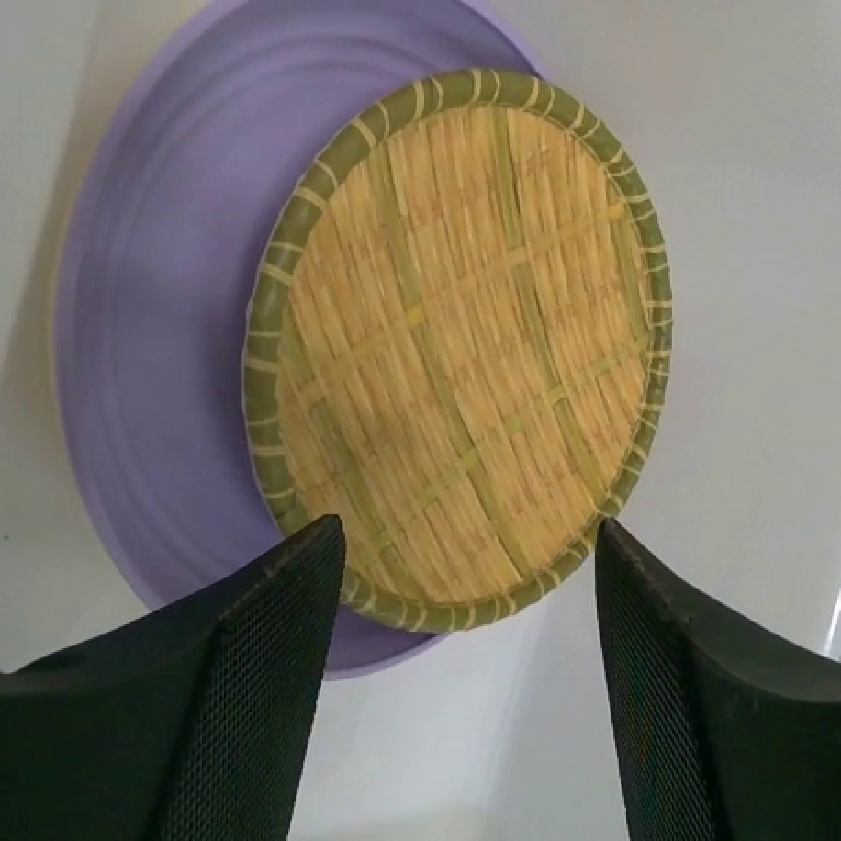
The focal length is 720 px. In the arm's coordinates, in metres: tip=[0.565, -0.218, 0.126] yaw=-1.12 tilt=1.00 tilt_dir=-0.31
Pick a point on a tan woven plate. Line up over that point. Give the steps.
Tan woven plate: at (463, 316)
Spot straight below the gripper: (296, 472)
Gap right in the picture: about 0.064 m
Gap up in the picture: about 0.039 m
Picture right, in the arm's axes = (cos(yaw), sin(yaw)) = (cos(-1.12), sin(-1.12)) = (0.436, -0.900)
Picture up, in the arm's axes = (-sin(yaw), cos(yaw)) = (0.900, 0.436)
Move = gap right * picture right + gap up * picture up = 0.064 * (0.436, -0.900) + 0.039 * (0.900, 0.436) = (0.063, -0.041) m
New position = tip + move = (0.565, -0.218) + (0.063, -0.041) = (0.628, -0.259) m
Length of the move = sqrt(0.063^2 + (-0.041)^2) = 0.075 m
Lined up already (within 0.02 m)? 0.075 >= 0.02, so no
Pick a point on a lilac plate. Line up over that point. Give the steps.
Lilac plate: at (206, 147)
Spot straight below the gripper: (296, 472)
Gap right in the picture: about -0.017 m
Gap up in the picture: about 0.079 m
Picture right, in the arm's axes = (cos(yaw), sin(yaw)) = (cos(-1.12), sin(-1.12)) = (0.436, -0.900)
Picture up, in the arm's axes = (-sin(yaw), cos(yaw)) = (0.900, 0.436)
Move = gap right * picture right + gap up * picture up = -0.017 * (0.436, -0.900) + 0.079 * (0.900, 0.436) = (0.064, 0.050) m
New position = tip + move = (0.565, -0.218) + (0.064, 0.050) = (0.629, -0.168) m
Length of the move = sqrt(0.064^2 + 0.050^2) = 0.081 m
Lined up already (within 0.02 m)? 0.081 >= 0.02, so no
